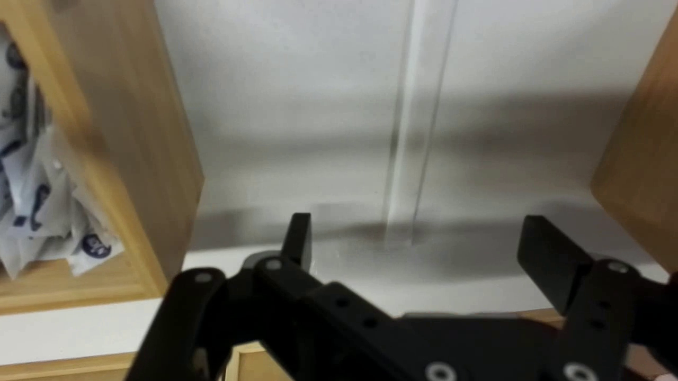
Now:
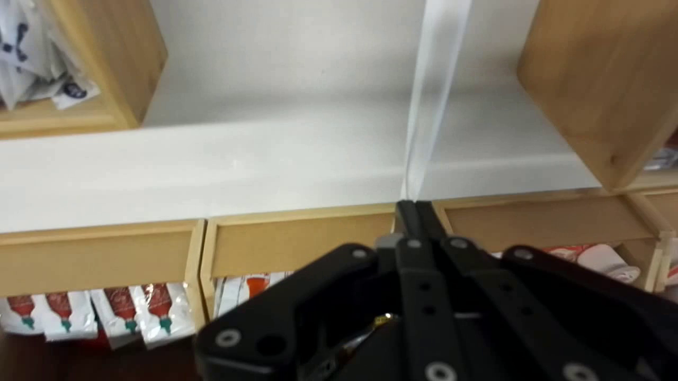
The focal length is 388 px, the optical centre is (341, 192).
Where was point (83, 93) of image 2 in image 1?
[107, 249]
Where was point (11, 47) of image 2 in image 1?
[25, 219]
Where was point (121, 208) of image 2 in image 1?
[129, 336]
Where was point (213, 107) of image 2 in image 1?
[248, 230]
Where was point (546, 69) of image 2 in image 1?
[634, 191]
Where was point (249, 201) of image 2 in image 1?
hidden
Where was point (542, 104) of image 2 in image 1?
[630, 229]
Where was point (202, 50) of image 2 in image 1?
[242, 174]
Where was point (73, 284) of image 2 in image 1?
out of view
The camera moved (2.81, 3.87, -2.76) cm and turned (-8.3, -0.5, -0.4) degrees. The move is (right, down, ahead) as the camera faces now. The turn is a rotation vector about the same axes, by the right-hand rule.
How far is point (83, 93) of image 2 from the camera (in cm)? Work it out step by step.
In image 1: (107, 249)
Lens distortion: small
Corrected for the turn = (107, 249) rotated by (8.3, 0.5, 0.4) degrees = (114, 191)
Disparity in y = 191 - 93 = 98 px
Pixels from centre = 191 - 192 = -1 px
Depth = (focal length · move down - pixels from centre · move ahead) / disparity = (388 · 3.87 - (-1) · (-2.76)) / 98 = (1501.56 - 2.76) / 98 = 1498.8 / 98 = 15.3 cm
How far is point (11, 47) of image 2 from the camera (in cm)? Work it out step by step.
In image 1: (25, 219)
Lens distortion: small
Corrected for the turn = (25, 219) rotated by (8.3, 0.5, 0.4) degrees = (30, 161)
Disparity in y = 161 - 47 = 114 px
Pixels from centre = 161 - 192 = -31 px
Depth = (focal length · move down - pixels from centre · move ahead) / disparity = (388 · 3.87 - (-31) · (-2.76)) / 114 = (1501.56 - 85.56) / 114 = 1416 / 114 = 12.4 cm
